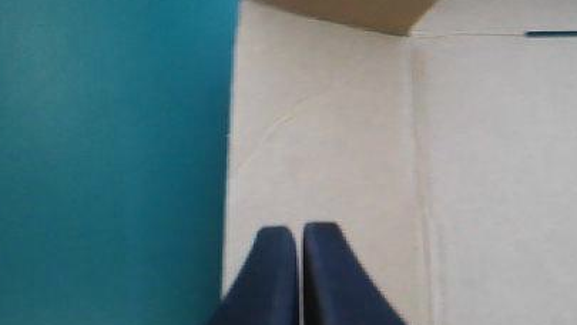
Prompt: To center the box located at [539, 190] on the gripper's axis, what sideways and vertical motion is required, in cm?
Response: 12 cm to the right, 9 cm down.

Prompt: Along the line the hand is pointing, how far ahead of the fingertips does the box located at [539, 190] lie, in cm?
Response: 20 cm.

